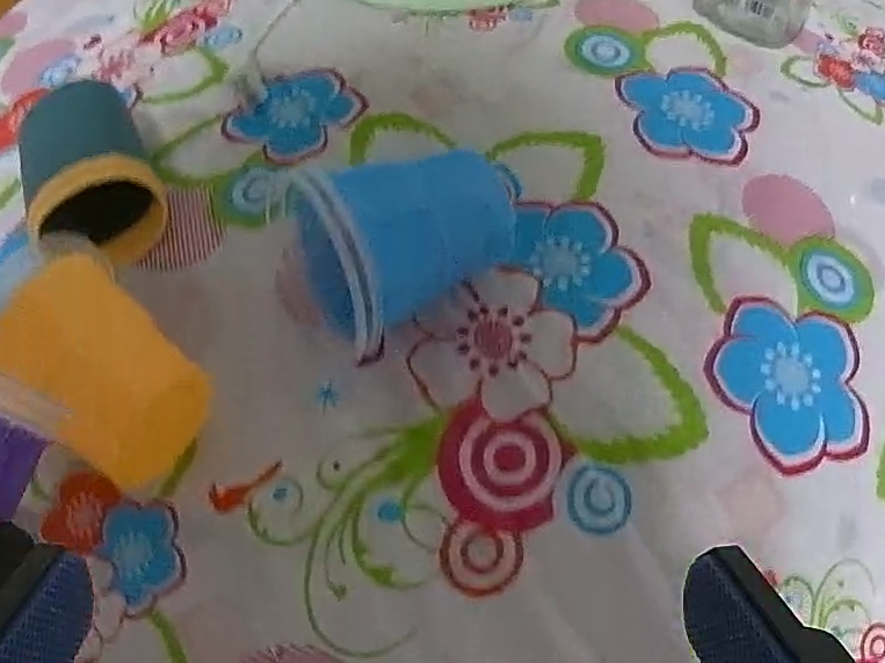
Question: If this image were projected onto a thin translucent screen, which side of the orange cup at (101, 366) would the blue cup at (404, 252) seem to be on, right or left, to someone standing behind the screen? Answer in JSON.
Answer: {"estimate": "left"}

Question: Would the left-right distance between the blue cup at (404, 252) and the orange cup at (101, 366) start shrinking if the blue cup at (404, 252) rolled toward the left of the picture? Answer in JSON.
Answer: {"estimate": "yes"}

